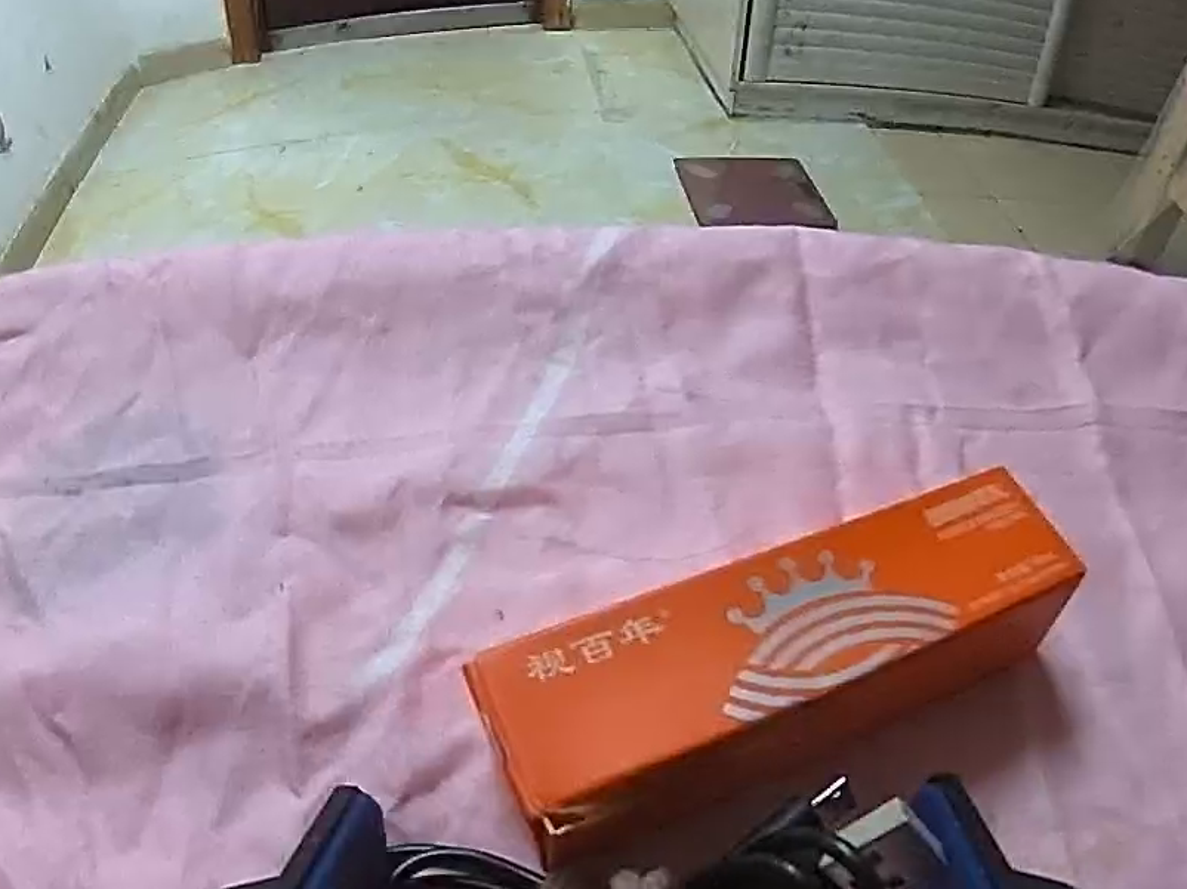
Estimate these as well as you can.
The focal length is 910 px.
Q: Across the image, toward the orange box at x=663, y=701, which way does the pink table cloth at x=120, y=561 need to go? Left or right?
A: right
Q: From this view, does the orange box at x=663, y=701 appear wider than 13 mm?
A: Yes.
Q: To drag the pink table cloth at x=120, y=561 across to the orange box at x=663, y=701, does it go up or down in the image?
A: down
